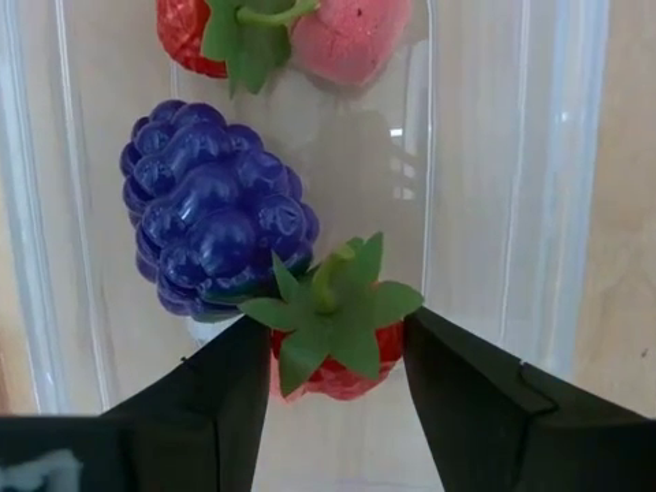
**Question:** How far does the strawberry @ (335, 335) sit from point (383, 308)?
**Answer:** About 0.012 metres

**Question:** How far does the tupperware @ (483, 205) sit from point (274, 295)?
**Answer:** About 0.076 metres

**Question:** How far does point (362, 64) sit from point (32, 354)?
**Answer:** About 0.159 metres

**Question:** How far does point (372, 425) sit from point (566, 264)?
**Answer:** About 0.085 metres

